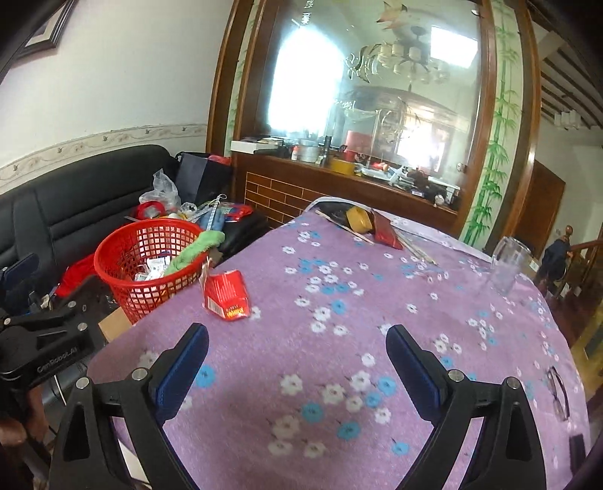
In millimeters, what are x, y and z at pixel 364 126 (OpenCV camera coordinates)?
(327, -649, 953)

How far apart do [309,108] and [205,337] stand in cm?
129.1

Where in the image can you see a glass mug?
[509, 264]

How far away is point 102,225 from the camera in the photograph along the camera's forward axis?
78.1cm

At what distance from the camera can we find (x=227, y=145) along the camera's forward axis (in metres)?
1.365

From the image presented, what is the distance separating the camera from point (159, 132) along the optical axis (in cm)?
111.2

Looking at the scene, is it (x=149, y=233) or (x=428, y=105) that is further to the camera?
(x=428, y=105)

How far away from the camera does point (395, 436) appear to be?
16.4cm

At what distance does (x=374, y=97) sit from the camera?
0.863 meters

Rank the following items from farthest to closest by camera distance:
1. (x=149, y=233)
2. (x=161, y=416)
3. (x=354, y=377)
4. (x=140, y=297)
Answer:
(x=149, y=233) > (x=140, y=297) > (x=354, y=377) > (x=161, y=416)

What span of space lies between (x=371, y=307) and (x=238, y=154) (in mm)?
1176

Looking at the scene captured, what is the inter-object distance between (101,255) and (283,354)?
12.76 inches

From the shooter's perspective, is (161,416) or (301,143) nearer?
(161,416)

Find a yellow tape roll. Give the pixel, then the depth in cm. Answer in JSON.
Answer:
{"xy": [358, 219], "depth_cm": 55.9}

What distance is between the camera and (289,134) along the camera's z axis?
118.3 centimetres

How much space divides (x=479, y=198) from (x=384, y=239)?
2.435 ft

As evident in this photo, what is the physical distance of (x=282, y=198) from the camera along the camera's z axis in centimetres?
112.3

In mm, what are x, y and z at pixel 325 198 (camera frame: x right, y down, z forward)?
(87, -189, 689)

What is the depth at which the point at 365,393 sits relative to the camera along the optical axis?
0.691 feet
